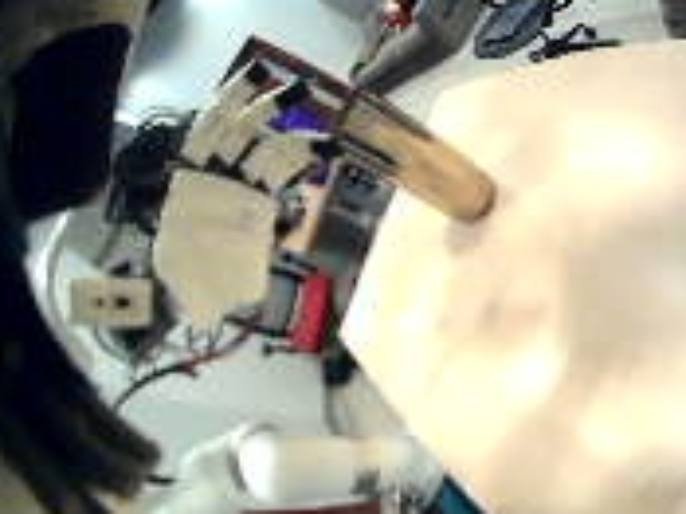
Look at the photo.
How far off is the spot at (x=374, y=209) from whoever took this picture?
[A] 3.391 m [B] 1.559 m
B
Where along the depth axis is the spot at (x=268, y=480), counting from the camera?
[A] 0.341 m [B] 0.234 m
A
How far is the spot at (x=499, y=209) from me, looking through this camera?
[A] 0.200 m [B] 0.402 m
B
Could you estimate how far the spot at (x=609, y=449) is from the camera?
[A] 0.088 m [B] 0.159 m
B
